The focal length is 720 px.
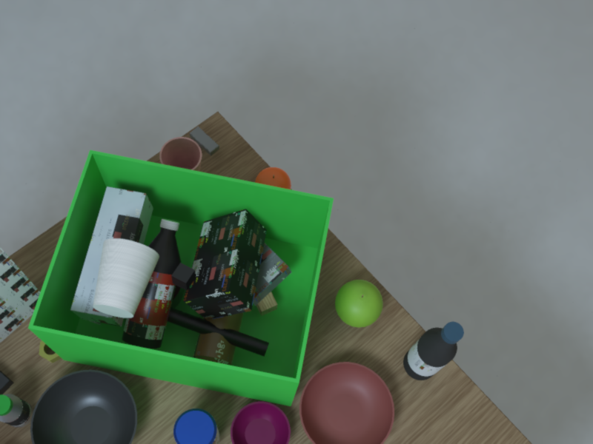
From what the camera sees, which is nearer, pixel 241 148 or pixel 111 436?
pixel 111 436

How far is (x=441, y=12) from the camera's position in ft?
7.937

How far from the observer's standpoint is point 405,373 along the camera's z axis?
1275 millimetres

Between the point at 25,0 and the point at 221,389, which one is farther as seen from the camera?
the point at 25,0

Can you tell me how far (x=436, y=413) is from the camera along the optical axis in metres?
1.252

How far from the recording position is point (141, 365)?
3.770ft

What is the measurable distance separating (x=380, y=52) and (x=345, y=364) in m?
1.373

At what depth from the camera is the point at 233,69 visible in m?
2.281

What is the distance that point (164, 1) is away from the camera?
93.21 inches

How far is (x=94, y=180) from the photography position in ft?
3.942

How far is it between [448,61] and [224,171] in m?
1.205

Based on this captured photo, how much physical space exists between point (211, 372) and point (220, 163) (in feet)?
1.546

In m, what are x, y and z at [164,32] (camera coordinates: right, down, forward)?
(-0.423, -0.611, 2.320)

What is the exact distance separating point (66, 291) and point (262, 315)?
0.342 metres

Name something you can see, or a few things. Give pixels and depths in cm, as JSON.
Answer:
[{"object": "bowl", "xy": [346, 405], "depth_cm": 124.3}, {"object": "box", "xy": [227, 266], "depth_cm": 117.2}, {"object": "cube", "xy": [183, 276], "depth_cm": 116.7}, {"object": "bottle", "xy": [433, 351], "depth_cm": 112.8}]

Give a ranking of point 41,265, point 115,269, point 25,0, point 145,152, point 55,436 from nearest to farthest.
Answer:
point 115,269 → point 55,436 → point 41,265 → point 145,152 → point 25,0

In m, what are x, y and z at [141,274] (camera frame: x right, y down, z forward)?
(-0.234, 0.080, 1.087)

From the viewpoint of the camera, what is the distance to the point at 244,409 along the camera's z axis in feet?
3.958
